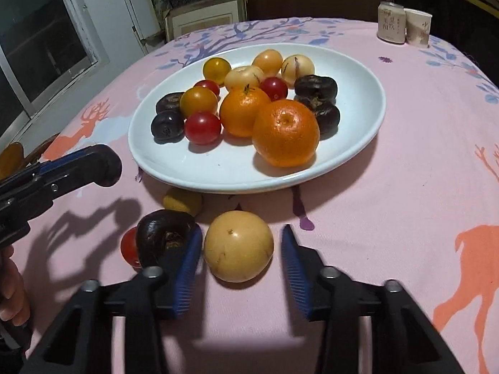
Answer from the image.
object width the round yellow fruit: 3.7 centimetres
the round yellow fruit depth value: 10.4 centimetres
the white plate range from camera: 12.1 centimetres
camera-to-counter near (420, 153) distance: 14.9 centimetres
